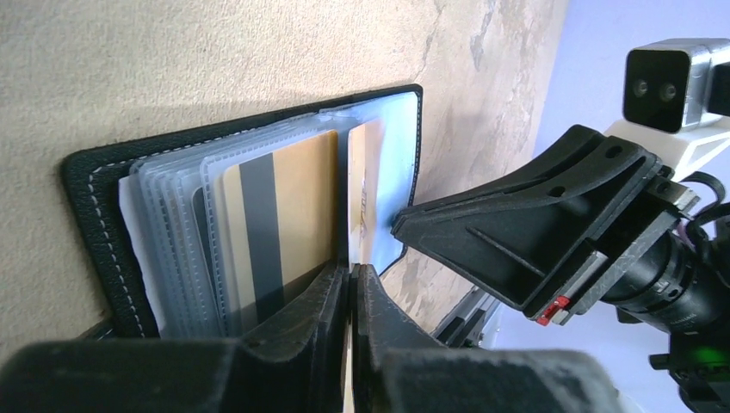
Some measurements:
(1) What is the depth value of the spot at pixel (388, 112) (meters)? Return JSON.
Solution: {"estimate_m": 0.170}
(2) Estimate how far from the lens the spot at pixel (40, 342) is. [meters] Return JSON.
Solution: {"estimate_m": 0.081}
(3) What's the z-distance of the spot at pixel (20, 66) from the camera (meters)? Return JSON.
Solution: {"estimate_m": 0.068}
(4) Estimate depth: the spot at pixel (510, 126). [meters] Return JSON.
Solution: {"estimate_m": 0.409}
(5) Find the distance between the spot at pixel (93, 20) and the camera. [meters] Return JSON.
Solution: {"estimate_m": 0.075}
(6) How far does the camera sit from the spot at pixel (453, 33) (meters)? Return JSON.
Solution: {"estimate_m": 0.222}
(7) i need the depth for the spot at pixel (428, 120)
[meters] Return JSON.
Solution: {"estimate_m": 0.224}
